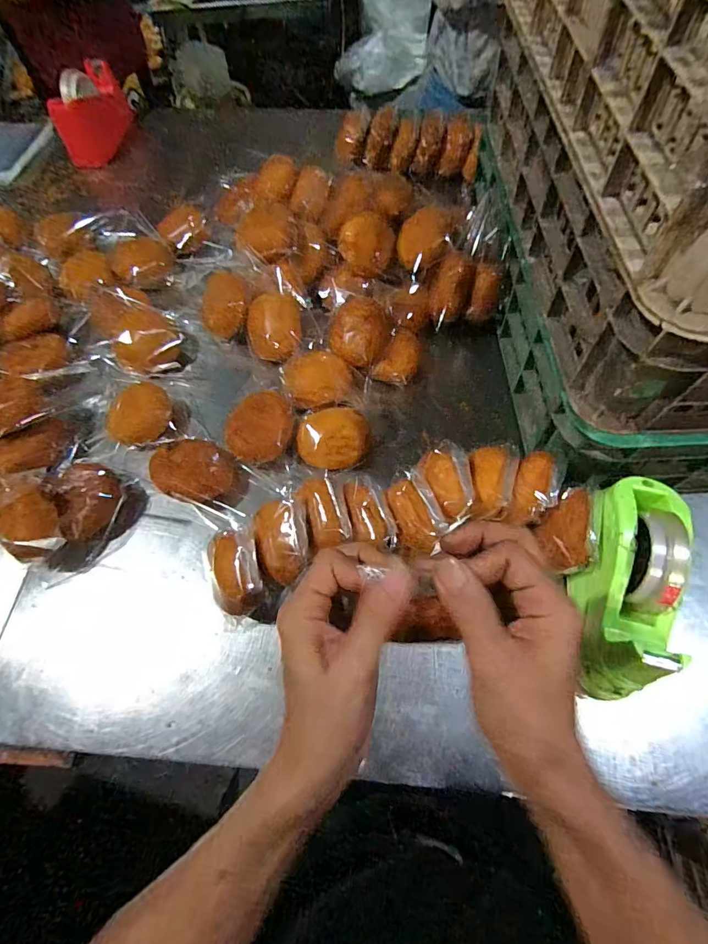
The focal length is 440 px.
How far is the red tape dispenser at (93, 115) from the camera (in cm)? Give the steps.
Endpoints: (99, 60), (80, 168)
Actual span: about 22.5 cm
Span in the image = sqrt((99 - 80)^2 + (168 - 60)^2) = 110 px
Distance from the camera = focal length * actual span / span in the image = 440 * 22.5 / 110 = 90.0 cm
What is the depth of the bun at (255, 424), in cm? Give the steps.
Endpoints: (259, 391), (259, 466)
Actual span: about 9.6 cm
Span in the image = 466 - 391 = 75 px
Distance from the camera = focal length * actual span / span in the image = 440 * 9.6 / 75 = 56.3 cm
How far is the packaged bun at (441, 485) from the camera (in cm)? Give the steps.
Endpoints: (430, 450), (464, 519)
Actual span: about 8.2 cm
Span in the image = sqrt((464 - 430)^2 + (519 - 450)^2) = 77 px
Distance from the camera = focal length * actual span / span in the image = 440 * 8.2 / 77 = 46.9 cm
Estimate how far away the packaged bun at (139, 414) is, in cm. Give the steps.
Endpoints: (107, 414), (172, 414)
Actual span: about 8.6 cm
Span in the image = 172 - 107 = 65 px
Distance from the camera = focal length * actual span / span in the image = 440 * 8.6 / 65 = 58.2 cm
